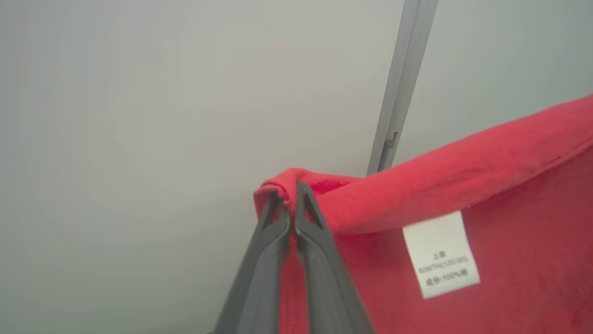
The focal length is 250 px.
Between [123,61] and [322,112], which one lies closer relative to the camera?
[123,61]

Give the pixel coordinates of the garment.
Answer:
(483, 181)

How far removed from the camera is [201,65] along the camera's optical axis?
0.284 m

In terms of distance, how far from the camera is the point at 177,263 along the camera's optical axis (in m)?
0.392

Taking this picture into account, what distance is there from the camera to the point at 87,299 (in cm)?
35.0

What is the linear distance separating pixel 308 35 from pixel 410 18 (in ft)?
0.594

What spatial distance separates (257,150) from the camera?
36.5 centimetres

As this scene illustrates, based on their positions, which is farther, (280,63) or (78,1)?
(280,63)

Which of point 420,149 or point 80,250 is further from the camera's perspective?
point 420,149

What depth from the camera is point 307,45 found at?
0.327 m

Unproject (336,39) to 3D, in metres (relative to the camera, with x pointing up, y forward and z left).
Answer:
(0.171, 0.342, -0.054)

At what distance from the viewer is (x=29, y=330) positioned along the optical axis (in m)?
0.331

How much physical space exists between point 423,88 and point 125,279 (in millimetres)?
580

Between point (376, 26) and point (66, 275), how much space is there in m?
0.545

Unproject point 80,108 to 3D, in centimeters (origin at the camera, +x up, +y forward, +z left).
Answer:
(6.0, 25.2, 22.0)

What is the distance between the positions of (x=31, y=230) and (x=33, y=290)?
0.328 ft

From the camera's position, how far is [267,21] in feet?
0.960

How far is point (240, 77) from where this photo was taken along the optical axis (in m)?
0.308
